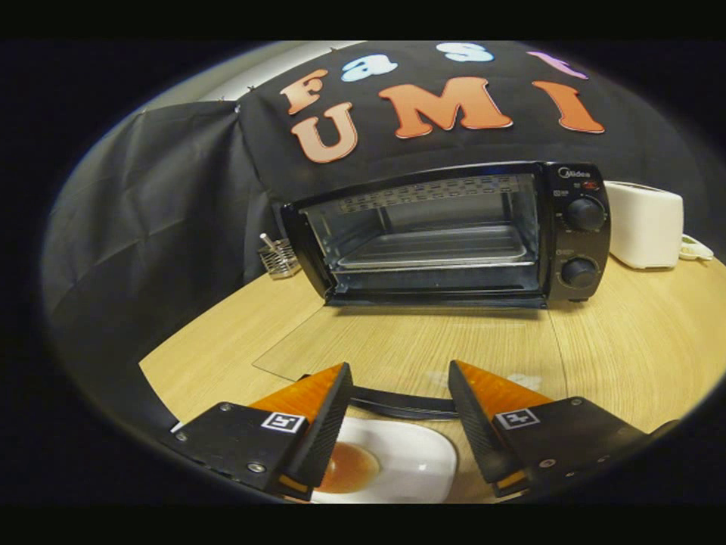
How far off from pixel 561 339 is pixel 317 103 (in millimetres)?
1112

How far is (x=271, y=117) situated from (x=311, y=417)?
1.276m

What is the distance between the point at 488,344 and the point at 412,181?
0.638 ft

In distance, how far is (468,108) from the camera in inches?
21.81

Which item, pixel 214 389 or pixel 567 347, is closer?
pixel 567 347

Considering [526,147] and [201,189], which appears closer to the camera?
[526,147]

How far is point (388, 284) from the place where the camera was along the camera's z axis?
312 millimetres

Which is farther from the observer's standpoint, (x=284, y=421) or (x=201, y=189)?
(x=201, y=189)

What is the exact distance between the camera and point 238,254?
3.767ft

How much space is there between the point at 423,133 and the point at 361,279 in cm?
67.7

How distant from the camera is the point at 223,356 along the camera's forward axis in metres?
0.330

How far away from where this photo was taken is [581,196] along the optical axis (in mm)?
134

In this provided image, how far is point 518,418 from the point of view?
2.33 inches

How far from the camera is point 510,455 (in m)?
0.044

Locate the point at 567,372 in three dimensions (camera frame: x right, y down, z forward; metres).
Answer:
(0.163, 0.094, 0.134)

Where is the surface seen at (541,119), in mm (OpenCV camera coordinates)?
(501, -544, 450)

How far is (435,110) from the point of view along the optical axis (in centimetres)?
61.1

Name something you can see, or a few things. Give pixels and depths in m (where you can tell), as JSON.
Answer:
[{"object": "small wire holder", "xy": [279, 257]}, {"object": "black toaster oven", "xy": [445, 231], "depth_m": 0.376}, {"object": "white plate", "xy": [415, 461], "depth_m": 0.115}, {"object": "wooden table", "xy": [649, 341]}, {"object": "white toaster", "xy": [643, 223]}]
